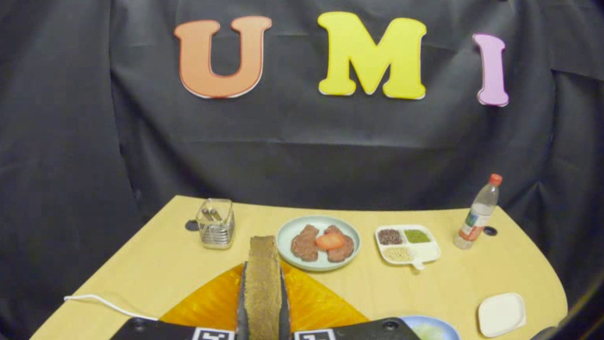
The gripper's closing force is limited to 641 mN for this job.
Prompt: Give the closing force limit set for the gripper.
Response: The gripper's closing force limit is 641 mN.

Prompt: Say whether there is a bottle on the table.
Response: Yes, there is.

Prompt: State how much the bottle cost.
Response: The photo can't show what the bottle cost, so I can't tell.

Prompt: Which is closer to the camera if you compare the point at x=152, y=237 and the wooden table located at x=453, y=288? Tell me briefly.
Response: Closer: the wooden table located at x=453, y=288

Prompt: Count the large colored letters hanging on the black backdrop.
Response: There are three large letters on the backdrop.

